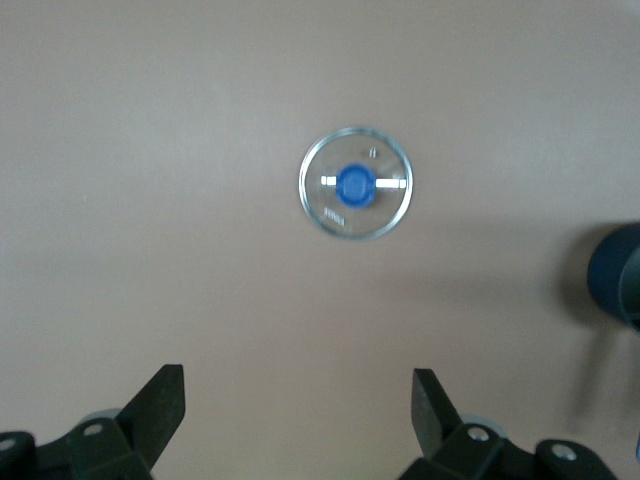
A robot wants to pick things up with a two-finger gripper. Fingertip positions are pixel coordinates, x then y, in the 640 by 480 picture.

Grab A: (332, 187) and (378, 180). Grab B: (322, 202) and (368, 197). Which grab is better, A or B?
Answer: A

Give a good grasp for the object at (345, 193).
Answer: [[330, 185], [381, 185]]

